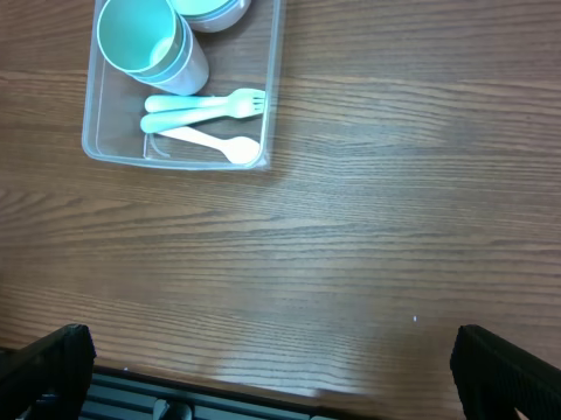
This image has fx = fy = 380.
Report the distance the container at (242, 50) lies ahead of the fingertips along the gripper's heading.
Ignoring sideways offset, the container at (242, 50) is ahead of the fingertips along the approach axis by 41.1 cm.
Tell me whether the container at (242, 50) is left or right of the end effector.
Relative to the gripper, the container at (242, 50) is on the left.
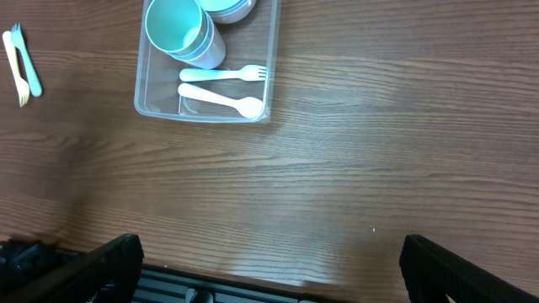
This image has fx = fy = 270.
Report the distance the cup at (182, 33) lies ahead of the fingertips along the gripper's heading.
Ignoring sideways offset, the cup at (182, 33) is ahead of the fingertips along the approach axis by 34.7 cm.
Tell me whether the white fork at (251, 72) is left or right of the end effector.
Relative to the gripper, the white fork at (251, 72) is on the left.
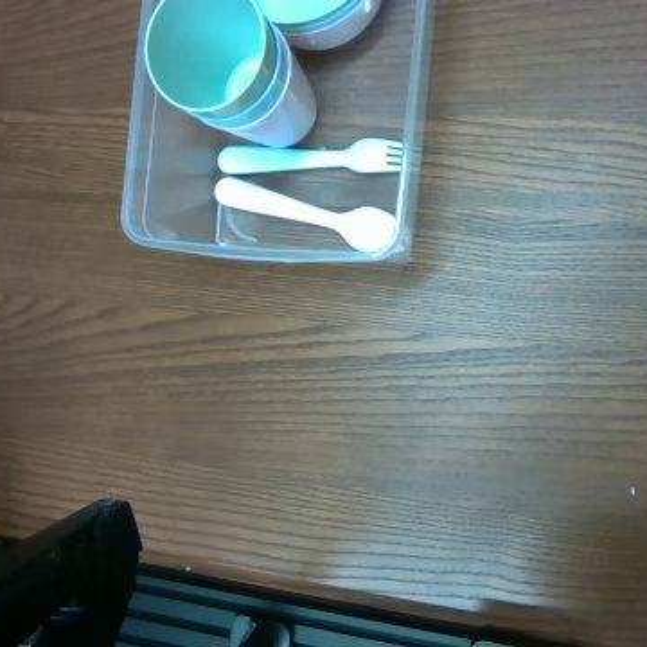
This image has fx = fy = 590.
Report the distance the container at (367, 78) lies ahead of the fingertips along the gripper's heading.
Ignoring sideways offset, the container at (367, 78) is ahead of the fingertips along the approach axis by 41.1 cm.
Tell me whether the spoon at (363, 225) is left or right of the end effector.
Relative to the gripper, the spoon at (363, 225) is on the left.
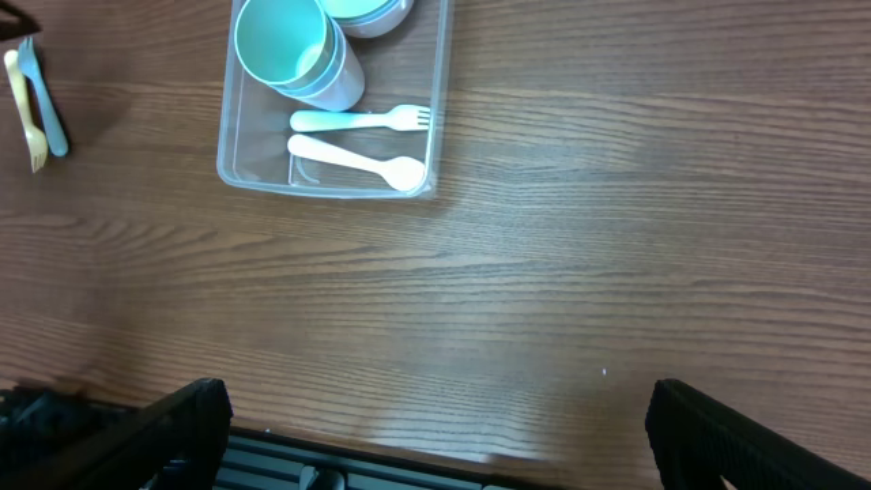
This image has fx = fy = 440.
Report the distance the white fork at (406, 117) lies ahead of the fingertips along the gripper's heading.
Ignoring sideways offset, the white fork at (406, 117) is ahead of the fingertips along the approach axis by 36.5 cm.
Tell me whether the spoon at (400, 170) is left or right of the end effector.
Relative to the gripper, the spoon at (400, 170) is on the left.
